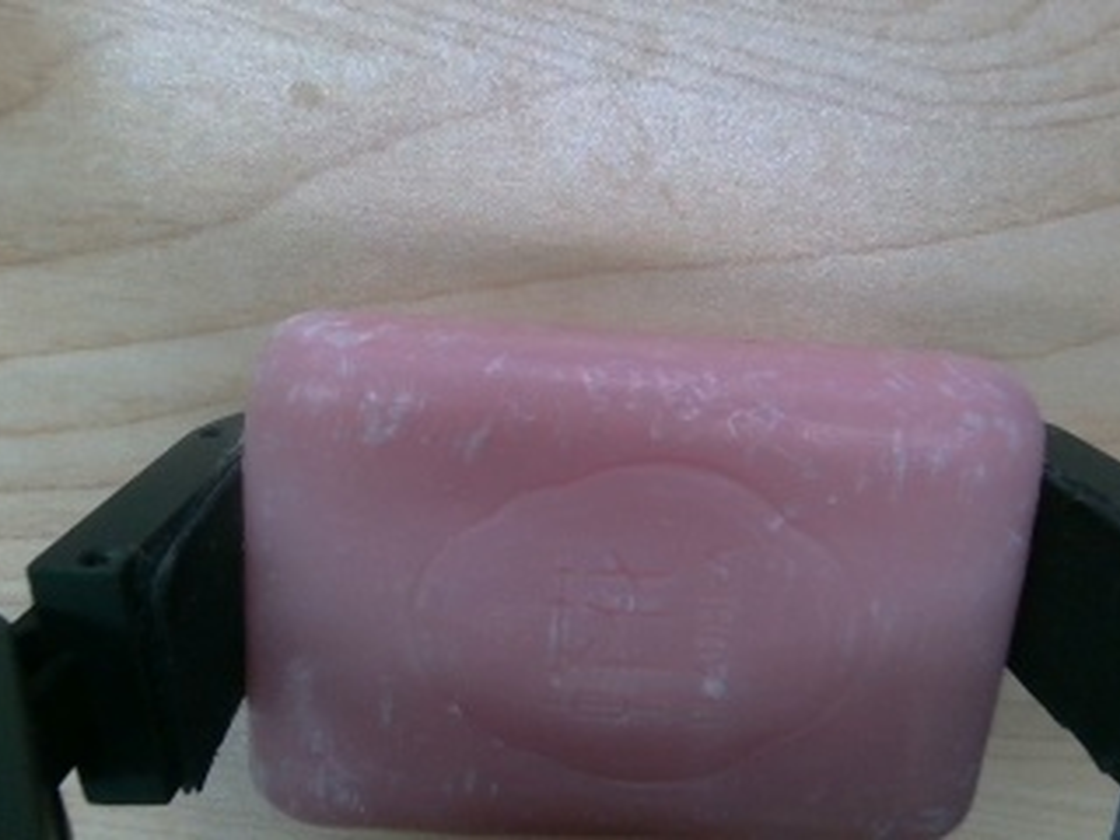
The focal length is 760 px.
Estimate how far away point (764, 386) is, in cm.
6.5
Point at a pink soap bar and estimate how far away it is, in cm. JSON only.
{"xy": [638, 554], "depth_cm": 6.6}
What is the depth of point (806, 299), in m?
0.095
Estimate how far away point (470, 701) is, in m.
0.069
